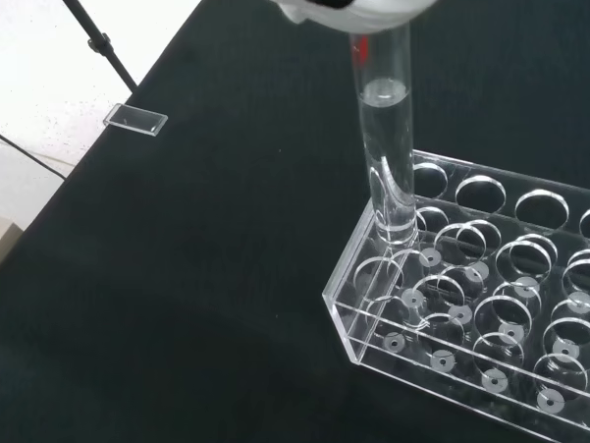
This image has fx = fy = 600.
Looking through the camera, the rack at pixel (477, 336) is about 0.283 metres away.
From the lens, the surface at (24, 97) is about 1.705 metres away.
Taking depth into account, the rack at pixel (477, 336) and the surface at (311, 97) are 0.193 metres apart.
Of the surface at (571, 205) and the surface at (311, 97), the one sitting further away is the surface at (311, 97).
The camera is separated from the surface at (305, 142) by 0.376 metres.
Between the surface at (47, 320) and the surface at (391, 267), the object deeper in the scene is the surface at (47, 320).
